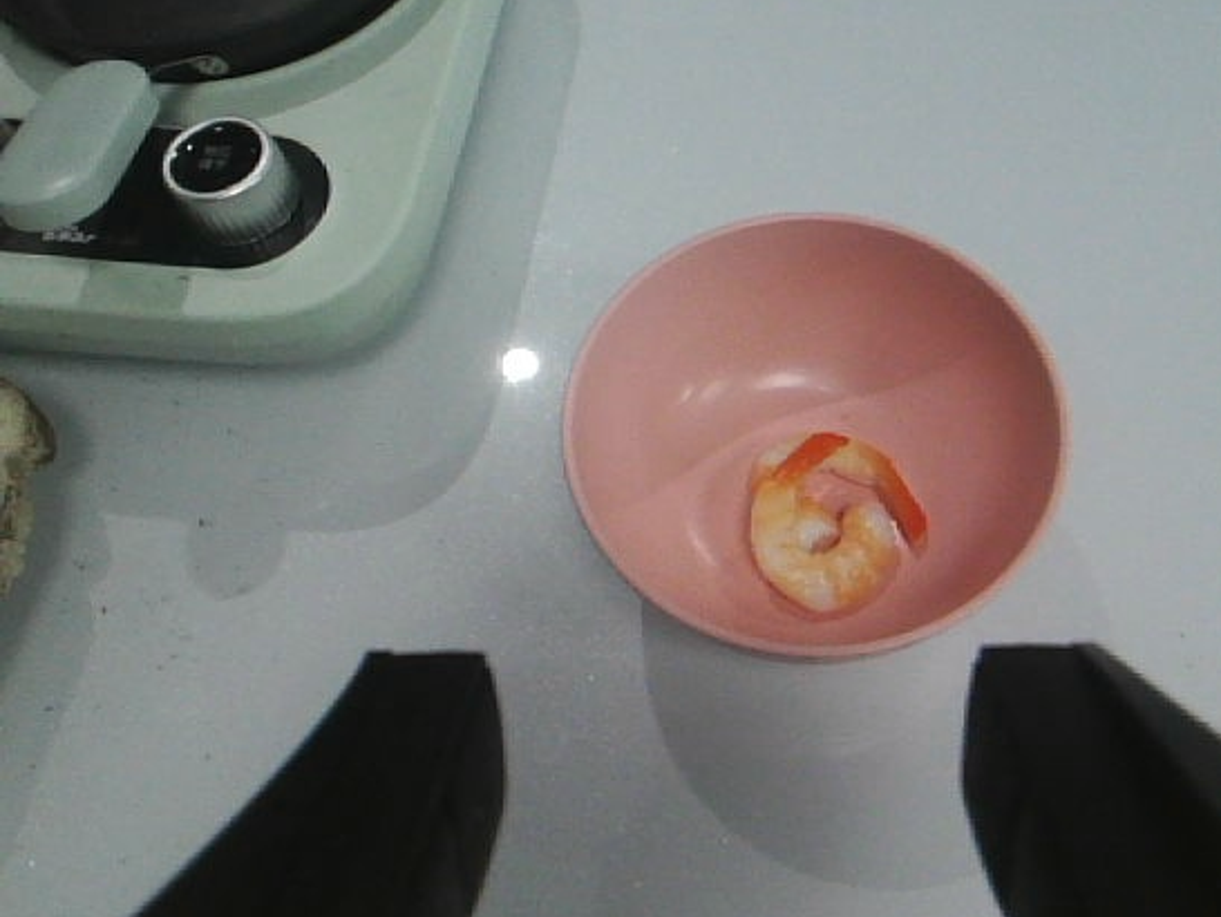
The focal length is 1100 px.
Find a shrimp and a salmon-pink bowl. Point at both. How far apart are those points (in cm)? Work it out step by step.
Shrimp: at (828, 553), depth ≈ 31.7 cm
Salmon-pink bowl: at (777, 329), depth ≈ 34.0 cm
Difference in the image plane ≈ 6.8 cm
Depth difference = 34.0 - 31.7 = 2.3 cm
Straight-line distance = √(difference in the image plane² + depth difference²) = √(6.8² + 2.3²) = 7.2 cm
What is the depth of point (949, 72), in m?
0.430
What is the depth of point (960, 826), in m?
0.301
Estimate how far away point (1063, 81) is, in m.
0.425
